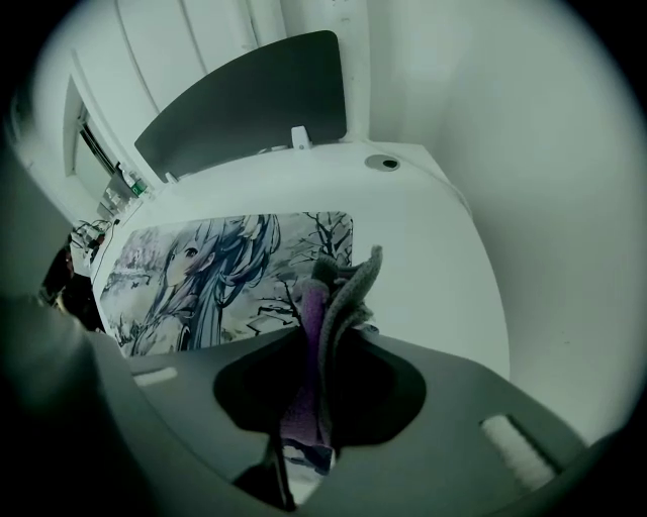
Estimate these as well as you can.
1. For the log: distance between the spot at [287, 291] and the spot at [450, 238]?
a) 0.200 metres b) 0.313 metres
a
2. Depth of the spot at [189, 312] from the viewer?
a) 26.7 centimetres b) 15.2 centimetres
b
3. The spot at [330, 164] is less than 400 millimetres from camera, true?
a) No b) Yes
b
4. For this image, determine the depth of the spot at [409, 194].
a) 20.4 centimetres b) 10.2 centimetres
a
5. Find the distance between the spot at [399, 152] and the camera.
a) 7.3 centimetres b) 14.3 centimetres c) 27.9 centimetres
c
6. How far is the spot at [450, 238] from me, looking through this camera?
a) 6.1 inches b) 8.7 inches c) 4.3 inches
a
